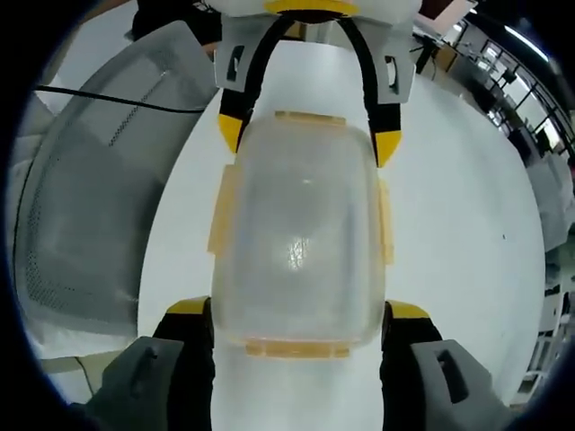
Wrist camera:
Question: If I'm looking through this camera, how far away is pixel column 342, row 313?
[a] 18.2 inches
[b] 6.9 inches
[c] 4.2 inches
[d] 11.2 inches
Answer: c

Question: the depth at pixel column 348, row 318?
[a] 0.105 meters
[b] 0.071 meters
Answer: a

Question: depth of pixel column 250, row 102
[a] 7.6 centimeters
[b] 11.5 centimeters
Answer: b

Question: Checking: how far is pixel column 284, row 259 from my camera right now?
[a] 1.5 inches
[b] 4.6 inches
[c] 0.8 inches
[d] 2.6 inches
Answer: b

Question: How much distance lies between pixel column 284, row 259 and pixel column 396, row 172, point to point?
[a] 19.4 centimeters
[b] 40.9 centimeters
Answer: a

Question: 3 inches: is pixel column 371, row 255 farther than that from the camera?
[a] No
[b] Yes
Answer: b

